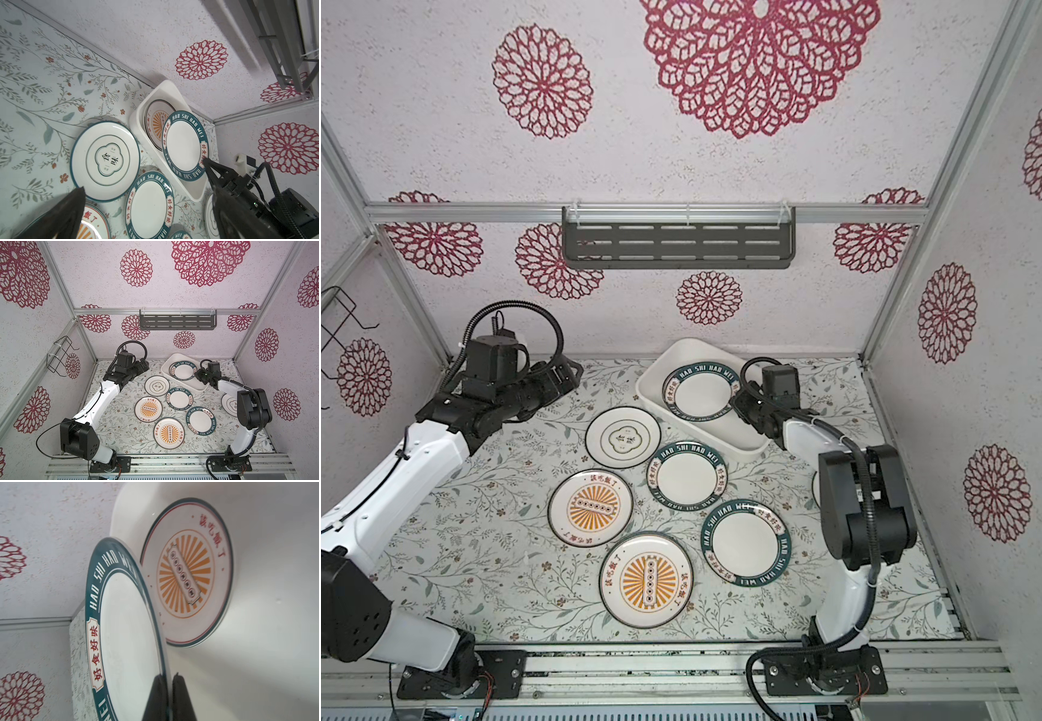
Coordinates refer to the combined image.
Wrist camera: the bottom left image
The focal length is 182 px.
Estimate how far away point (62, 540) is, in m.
0.410
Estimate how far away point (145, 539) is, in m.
0.318
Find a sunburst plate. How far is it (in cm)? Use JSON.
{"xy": [189, 574], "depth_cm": 23.2}
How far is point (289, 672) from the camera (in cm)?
16.0
